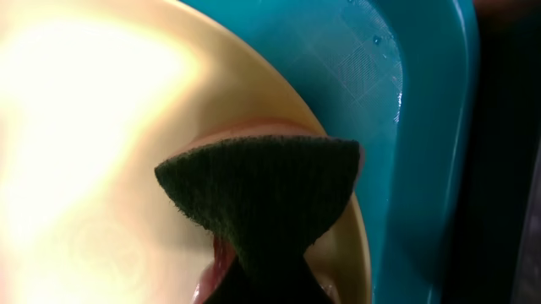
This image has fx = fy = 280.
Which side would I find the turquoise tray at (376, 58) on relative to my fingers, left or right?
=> right
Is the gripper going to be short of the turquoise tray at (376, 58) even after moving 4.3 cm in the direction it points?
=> no
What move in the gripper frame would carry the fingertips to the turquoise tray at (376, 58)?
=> 3.5 cm right, 6.1 cm up and 2.2 cm forward
